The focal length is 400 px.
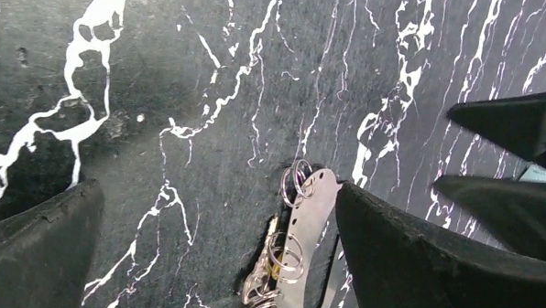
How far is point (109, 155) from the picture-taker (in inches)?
5.92

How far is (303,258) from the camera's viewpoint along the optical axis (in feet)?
0.888

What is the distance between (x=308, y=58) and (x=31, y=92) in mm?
134

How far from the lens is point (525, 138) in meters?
0.282

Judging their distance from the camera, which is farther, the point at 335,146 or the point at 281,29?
the point at 335,146

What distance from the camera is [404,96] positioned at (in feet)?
0.951

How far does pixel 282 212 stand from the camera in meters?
0.239

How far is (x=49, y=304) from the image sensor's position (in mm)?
98

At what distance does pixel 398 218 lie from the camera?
10.8 centimetres

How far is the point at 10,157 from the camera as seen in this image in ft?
0.410

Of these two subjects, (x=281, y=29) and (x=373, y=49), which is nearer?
(x=281, y=29)

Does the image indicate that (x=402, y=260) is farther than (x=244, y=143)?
No

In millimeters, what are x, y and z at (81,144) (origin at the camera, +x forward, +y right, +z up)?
(141, -72, 3)

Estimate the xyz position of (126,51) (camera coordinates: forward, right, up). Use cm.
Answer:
(14.1, -5.4, 3.8)

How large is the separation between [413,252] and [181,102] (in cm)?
11.0

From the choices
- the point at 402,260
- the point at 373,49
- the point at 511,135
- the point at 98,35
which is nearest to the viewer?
the point at 402,260

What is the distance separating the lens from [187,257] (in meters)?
0.198

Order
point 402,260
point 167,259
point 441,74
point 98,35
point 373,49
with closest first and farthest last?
point 402,260
point 98,35
point 167,259
point 373,49
point 441,74

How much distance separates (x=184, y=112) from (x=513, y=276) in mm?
132

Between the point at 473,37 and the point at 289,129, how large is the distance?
20.4cm

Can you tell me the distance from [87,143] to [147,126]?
25mm

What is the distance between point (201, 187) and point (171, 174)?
0.019 m

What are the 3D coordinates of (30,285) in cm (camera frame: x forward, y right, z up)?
(8.8, -5.7, -3.1)
